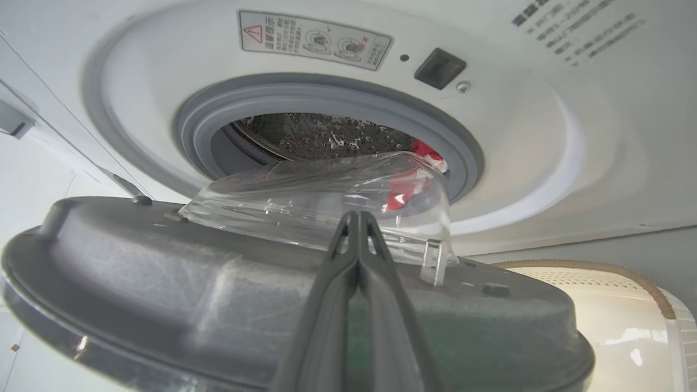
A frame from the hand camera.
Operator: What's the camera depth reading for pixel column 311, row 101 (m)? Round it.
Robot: 0.18 m
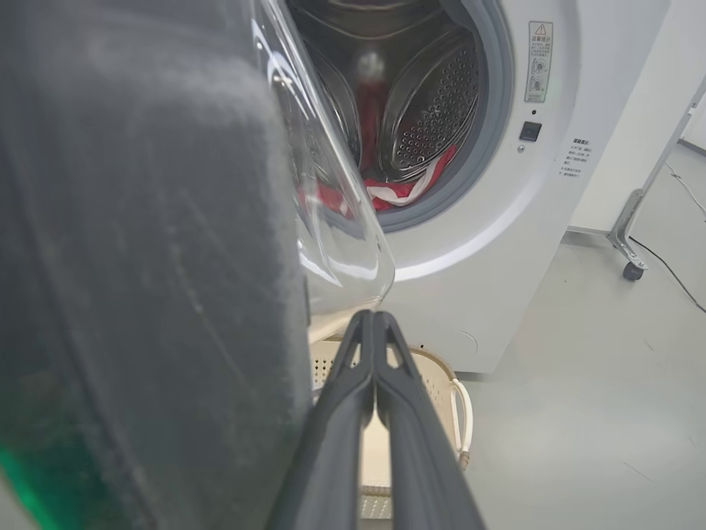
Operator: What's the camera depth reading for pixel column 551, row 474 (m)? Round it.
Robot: 0.54 m
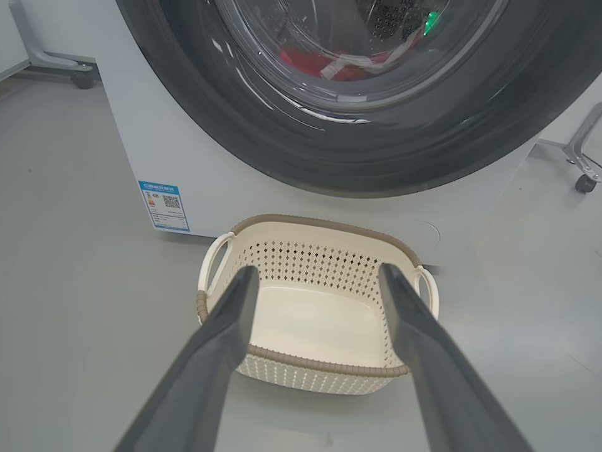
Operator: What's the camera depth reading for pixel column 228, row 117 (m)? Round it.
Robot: 0.39 m
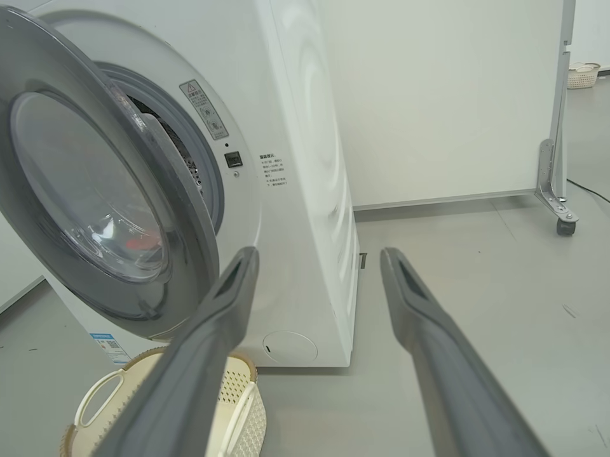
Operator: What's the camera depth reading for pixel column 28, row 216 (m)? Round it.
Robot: 0.52 m
